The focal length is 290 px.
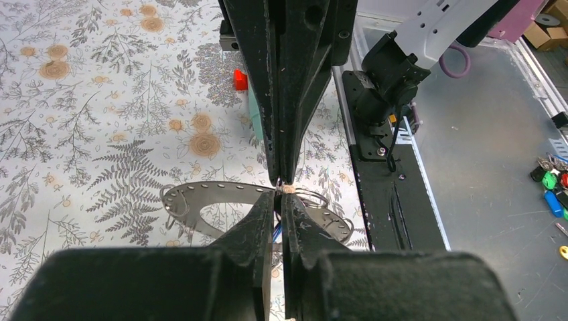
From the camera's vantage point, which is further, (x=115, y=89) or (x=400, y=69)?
(x=115, y=89)

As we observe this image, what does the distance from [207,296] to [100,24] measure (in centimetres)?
62.7

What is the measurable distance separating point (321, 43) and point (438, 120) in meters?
0.501

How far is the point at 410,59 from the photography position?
1.266ft

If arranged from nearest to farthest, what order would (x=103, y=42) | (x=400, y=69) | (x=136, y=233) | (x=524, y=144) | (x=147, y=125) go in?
1. (x=136, y=233)
2. (x=400, y=69)
3. (x=147, y=125)
4. (x=103, y=42)
5. (x=524, y=144)

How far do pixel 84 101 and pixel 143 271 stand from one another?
1.644ft

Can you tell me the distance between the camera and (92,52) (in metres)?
0.474

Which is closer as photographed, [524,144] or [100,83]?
[100,83]

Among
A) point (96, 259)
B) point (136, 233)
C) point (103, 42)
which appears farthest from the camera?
point (103, 42)

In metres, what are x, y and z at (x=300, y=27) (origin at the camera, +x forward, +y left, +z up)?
(0.116, -0.006, 0.055)

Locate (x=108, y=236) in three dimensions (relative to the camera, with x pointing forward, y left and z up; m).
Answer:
(0.348, 0.216, -0.089)

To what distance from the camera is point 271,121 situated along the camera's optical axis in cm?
13.5

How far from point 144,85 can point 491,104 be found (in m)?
0.698

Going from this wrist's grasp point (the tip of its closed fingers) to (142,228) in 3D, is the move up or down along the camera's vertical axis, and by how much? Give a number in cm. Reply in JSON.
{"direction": "down", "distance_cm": 6.3}

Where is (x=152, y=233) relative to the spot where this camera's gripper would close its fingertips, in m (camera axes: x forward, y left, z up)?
(0.211, 0.165, -0.070)

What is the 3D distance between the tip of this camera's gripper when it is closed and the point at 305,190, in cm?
28.2

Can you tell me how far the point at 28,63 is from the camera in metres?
0.439

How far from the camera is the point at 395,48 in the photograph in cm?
40.4

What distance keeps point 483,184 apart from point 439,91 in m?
0.217

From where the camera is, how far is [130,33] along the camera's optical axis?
1.678 ft

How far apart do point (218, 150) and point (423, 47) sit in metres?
0.319

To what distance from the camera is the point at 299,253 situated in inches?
2.80

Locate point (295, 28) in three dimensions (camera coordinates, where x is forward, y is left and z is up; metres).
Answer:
(0.117, -0.004, 0.055)

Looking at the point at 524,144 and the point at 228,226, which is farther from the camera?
the point at 524,144

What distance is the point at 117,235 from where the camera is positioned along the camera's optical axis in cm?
35.1

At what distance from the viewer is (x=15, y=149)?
37.4cm

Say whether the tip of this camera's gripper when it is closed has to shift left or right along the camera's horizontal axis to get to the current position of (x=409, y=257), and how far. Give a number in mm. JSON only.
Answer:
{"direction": "right", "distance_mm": 16}
